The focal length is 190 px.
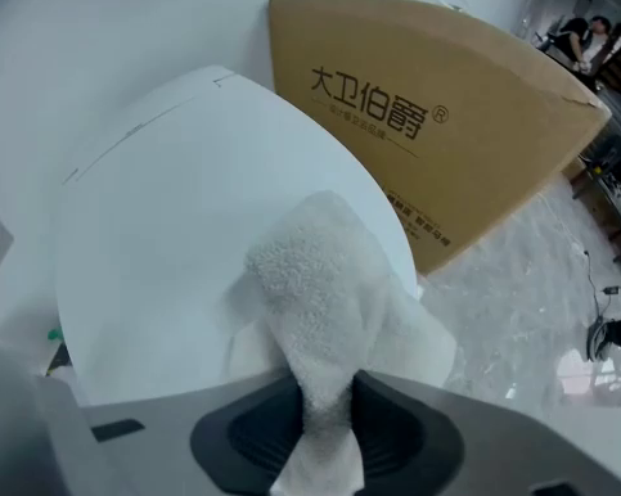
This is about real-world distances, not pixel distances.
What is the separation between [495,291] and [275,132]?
894mm

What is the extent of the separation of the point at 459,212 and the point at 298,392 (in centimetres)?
49.0

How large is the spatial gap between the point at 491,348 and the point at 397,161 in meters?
0.71

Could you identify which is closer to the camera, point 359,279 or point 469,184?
point 359,279

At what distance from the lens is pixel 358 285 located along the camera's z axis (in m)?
0.11

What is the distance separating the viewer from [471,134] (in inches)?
10.43

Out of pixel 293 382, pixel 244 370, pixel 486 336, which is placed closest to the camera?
pixel 293 382

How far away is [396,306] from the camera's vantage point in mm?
112

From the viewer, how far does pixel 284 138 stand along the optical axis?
20.1 centimetres

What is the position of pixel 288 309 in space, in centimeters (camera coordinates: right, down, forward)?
(-1.3, 3.5, 10.9)

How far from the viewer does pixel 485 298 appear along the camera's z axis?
55.2 centimetres

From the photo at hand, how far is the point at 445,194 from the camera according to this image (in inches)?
15.24

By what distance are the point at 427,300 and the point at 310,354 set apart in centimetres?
62.0

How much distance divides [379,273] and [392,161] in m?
0.43

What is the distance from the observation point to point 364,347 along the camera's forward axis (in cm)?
9.9

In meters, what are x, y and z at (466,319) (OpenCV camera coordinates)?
(0.541, 0.237, 0.524)

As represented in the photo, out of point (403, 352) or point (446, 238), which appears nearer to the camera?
point (403, 352)

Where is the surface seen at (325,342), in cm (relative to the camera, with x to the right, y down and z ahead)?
(0.8, 5.2, 9.9)

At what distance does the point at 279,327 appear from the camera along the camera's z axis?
10.7cm

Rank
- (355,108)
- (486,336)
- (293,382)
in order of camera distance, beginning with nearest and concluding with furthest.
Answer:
(293,382) → (355,108) → (486,336)

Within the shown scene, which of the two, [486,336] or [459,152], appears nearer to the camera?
[459,152]

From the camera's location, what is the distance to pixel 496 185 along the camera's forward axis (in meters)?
0.28

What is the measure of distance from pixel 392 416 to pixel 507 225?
1.17m
